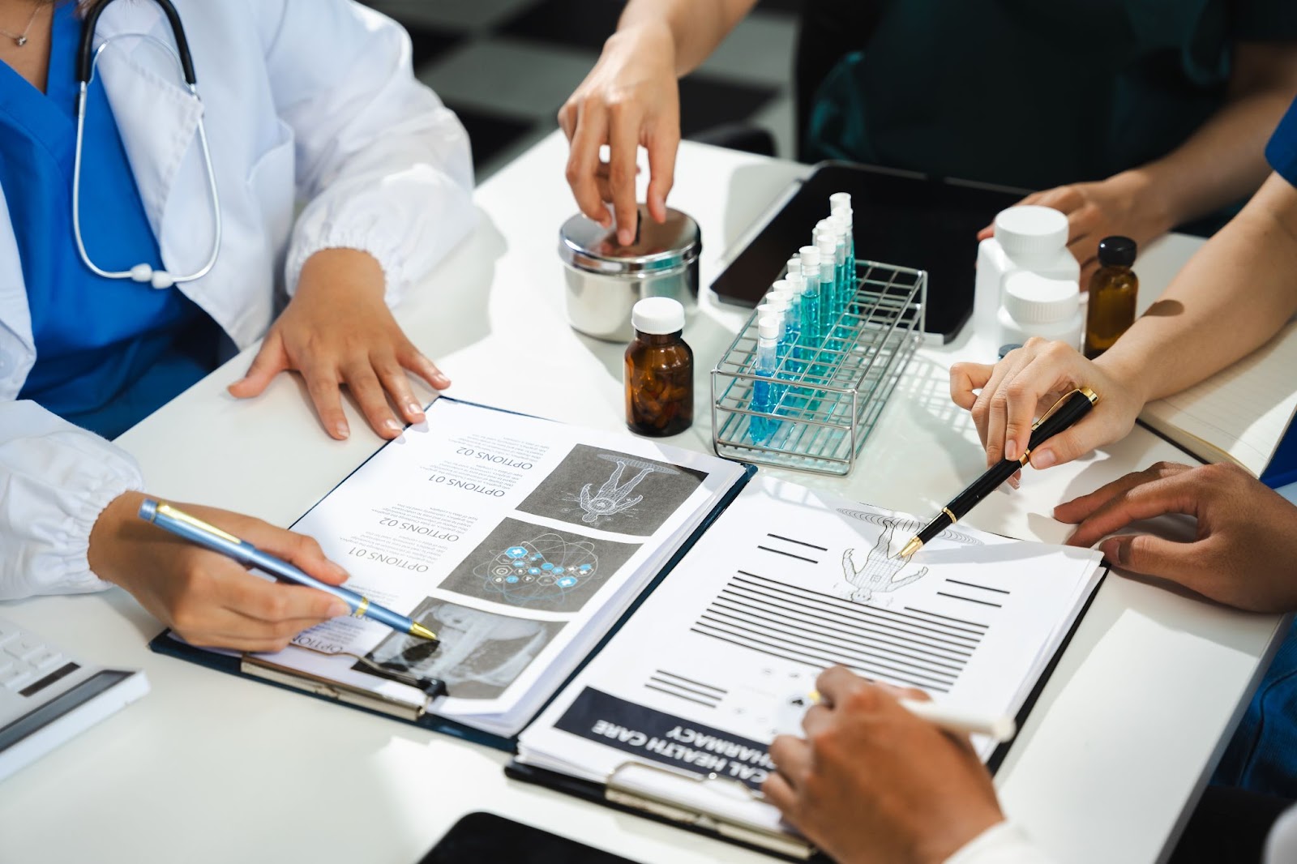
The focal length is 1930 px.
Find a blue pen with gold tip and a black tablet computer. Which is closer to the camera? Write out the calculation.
Blue pen with gold tip: pixel (270, 563), depth ≈ 91.7 cm
Black tablet computer: pixel (881, 235), depth ≈ 127.5 cm
Comparison: 91.7 < 127.5
Closer to the camera: blue pen with gold tip
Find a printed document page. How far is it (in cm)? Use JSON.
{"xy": [803, 626], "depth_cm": 92.4}
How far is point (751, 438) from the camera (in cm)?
106.7
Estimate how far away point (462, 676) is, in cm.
90.4
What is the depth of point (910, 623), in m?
0.92
